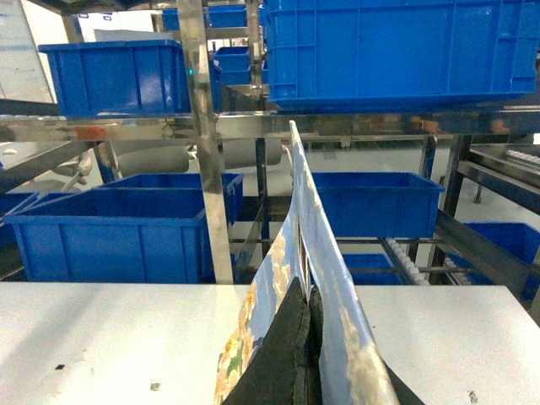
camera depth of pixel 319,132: 556 millimetres
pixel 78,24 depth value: 1038 millimetres
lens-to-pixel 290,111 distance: 564 millimetres
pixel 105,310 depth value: 648 millimetres
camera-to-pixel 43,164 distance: 1090 millimetres
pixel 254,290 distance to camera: 193 millimetres
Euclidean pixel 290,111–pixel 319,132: 60 millimetres
